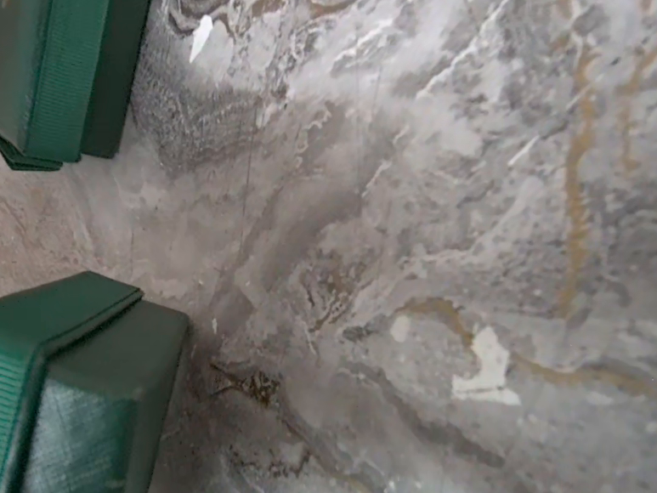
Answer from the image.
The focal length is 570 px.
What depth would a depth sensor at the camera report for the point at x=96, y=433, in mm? 85 millimetres
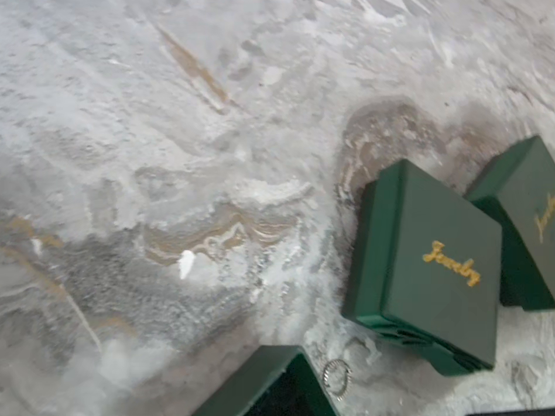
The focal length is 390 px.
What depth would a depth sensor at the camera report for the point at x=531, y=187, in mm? 285 millimetres
